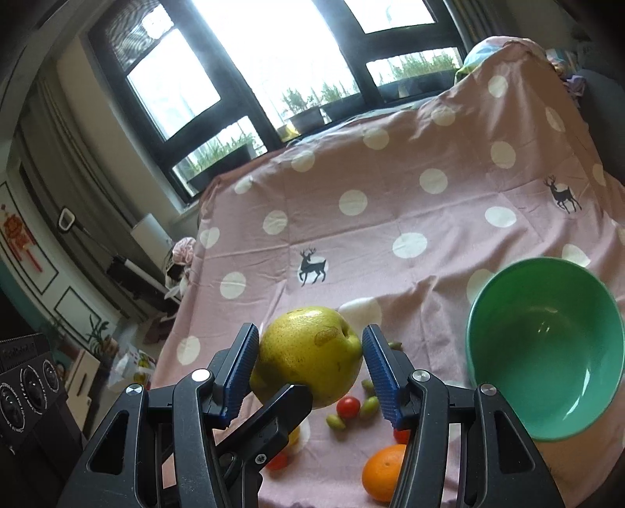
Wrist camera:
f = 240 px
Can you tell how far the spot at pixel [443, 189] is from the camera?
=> I'd estimate 45.7 centimeters.
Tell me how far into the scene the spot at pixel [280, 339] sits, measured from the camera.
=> Maybe 10.8 centimeters.
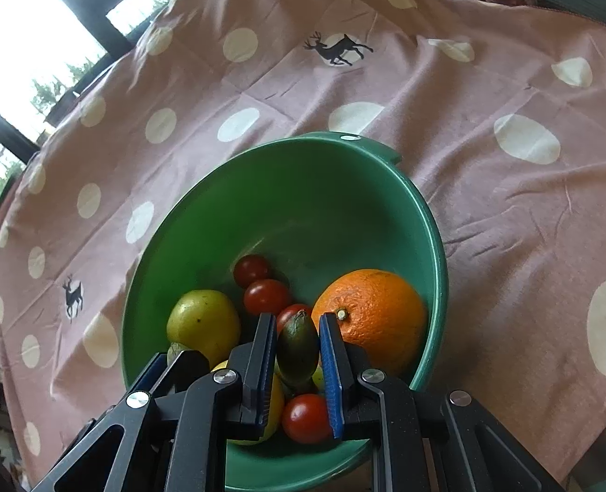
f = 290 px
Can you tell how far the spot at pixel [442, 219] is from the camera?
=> I'd estimate 19.0 centimeters.
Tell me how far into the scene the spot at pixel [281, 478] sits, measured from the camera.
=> Maybe 9.7 centimeters.
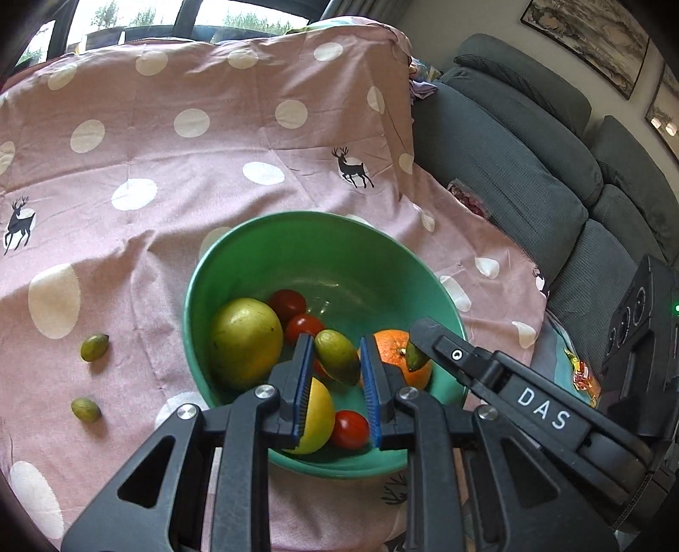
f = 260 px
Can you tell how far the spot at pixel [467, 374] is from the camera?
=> I'd estimate 8.9 centimeters.
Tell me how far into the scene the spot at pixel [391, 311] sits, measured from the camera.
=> Maybe 25.5 centimeters.
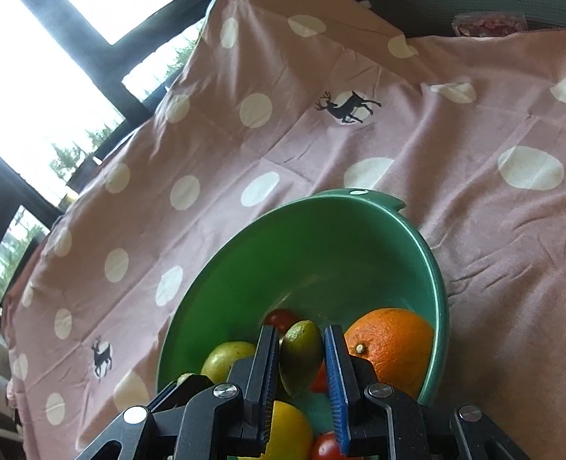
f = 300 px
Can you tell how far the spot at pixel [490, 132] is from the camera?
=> I'd estimate 26.3 centimeters.
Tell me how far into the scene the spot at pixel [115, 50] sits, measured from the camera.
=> Maybe 93.3 centimeters.
